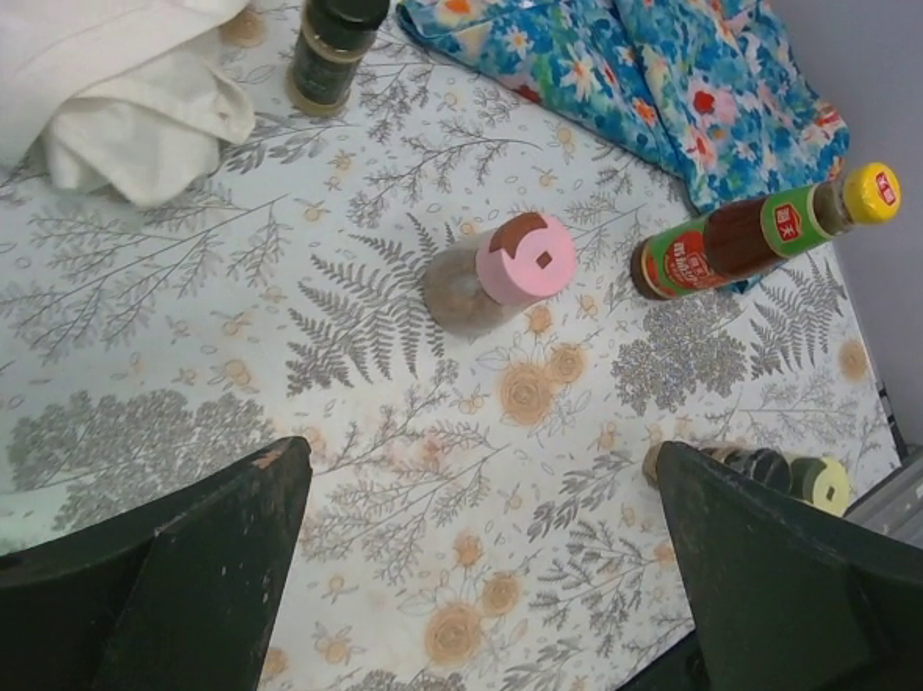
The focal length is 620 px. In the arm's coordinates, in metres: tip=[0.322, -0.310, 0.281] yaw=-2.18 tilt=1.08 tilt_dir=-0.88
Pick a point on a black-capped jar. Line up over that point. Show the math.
Black-capped jar: at (338, 30)
Spot straight below the gripper: (298, 458)
Gap right in the image: about -0.009 m, ignoring height (the point only appears right of the landing spot because of the viewpoint)
Gap up in the image: about 0.213 m
Image right, in the arm's axes = (cos(yaw), sin(yaw)) = (cos(-2.18), sin(-2.18)) = (-0.572, -0.820)
Image up, in the arm's axes = (-sin(yaw), cos(yaw)) = (0.820, -0.572)
Move = gap right * image right + gap up * image up = -0.009 * (-0.572, -0.820) + 0.213 * (0.820, -0.572) = (0.180, -0.114) m
Goal = tip + move = (0.322, -0.310) + (0.180, -0.114) = (0.502, -0.424) m
Distance to move = sqrt(0.180^2 + (-0.114)^2) = 0.213 m
Lined up before moving (within 0.02 m)? 0.213 >= 0.02, so no
